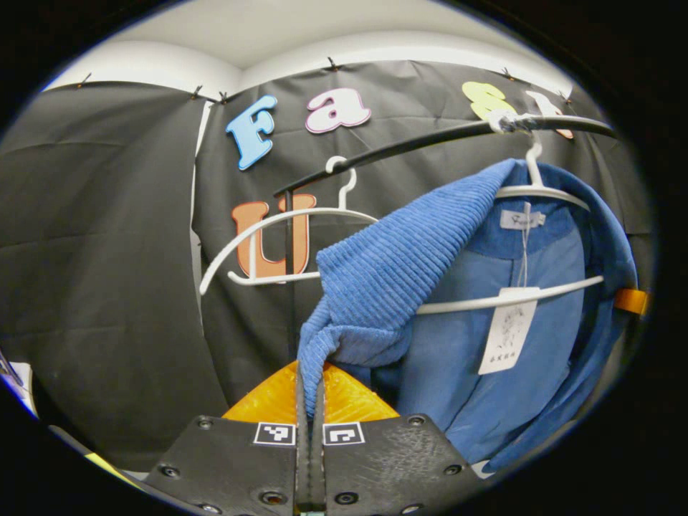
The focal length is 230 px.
**Question:** Can you tell how far the spot at pixel <169, 363> is from the camera?
**Answer:** 54.0 centimetres

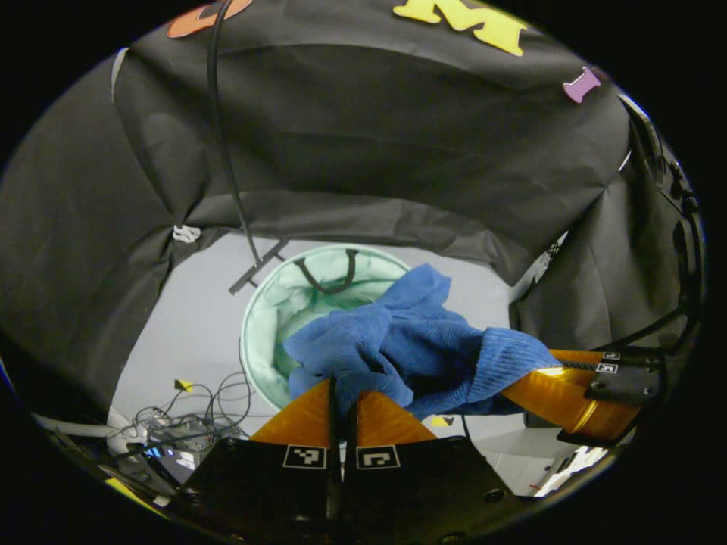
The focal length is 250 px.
**Question:** Can you tell how far the spot at pixel <519, 161> is from the camera?
**Answer:** 56.0 centimetres

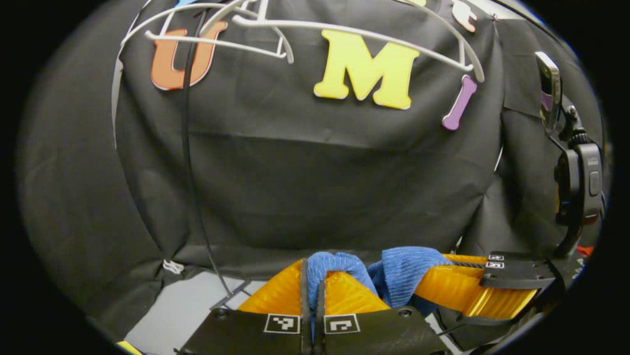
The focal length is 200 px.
**Question:** Can you tell how far the spot at pixel <414, 46> is from the camera?
**Answer:** 14.9 centimetres

